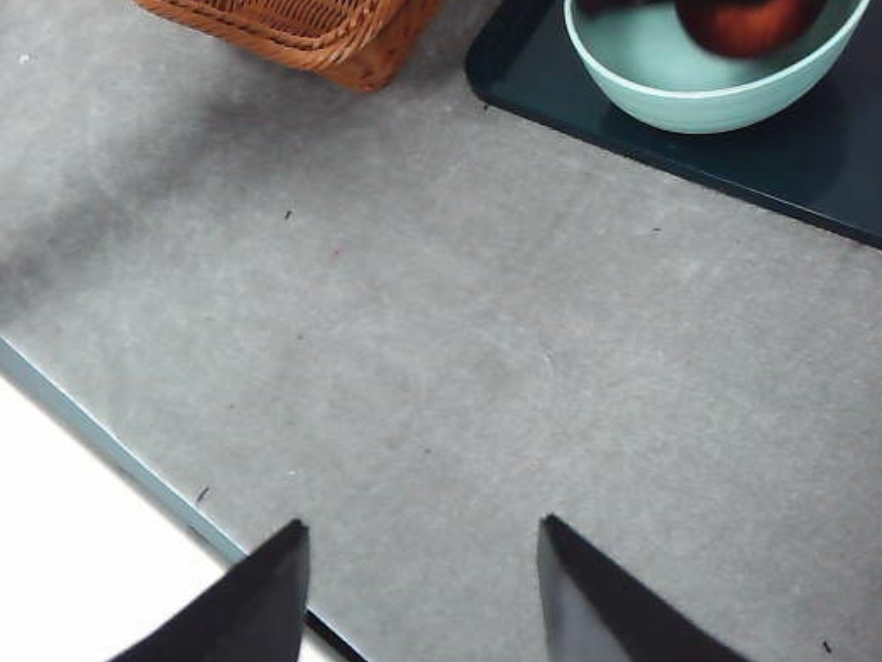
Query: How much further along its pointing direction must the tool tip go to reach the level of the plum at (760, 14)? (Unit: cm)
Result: ~23.3cm
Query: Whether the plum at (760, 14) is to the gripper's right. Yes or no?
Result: Yes
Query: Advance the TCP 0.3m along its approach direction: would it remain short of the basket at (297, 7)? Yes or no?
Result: Yes
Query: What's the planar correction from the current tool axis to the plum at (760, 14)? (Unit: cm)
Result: Right by 13.6cm / up by 9.0cm
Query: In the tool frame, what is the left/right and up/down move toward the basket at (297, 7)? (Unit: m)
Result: Left by 0.074m / up by 0.103m
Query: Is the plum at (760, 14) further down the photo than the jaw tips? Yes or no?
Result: No
